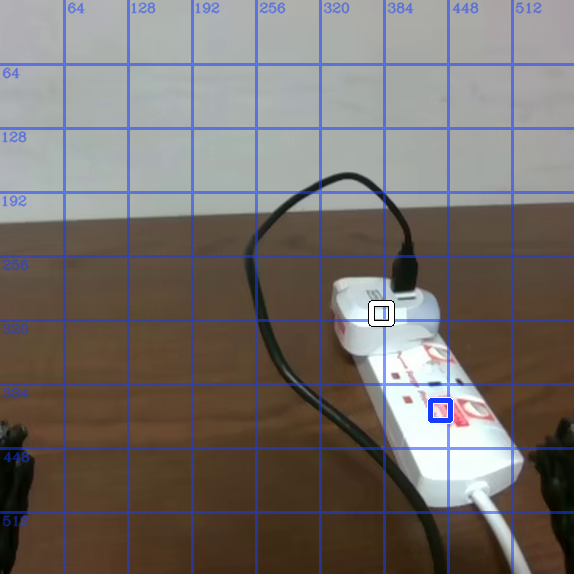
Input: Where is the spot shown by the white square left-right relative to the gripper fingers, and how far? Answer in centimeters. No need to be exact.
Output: Right by 7 cm.
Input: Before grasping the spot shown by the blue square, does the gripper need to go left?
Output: Nope.
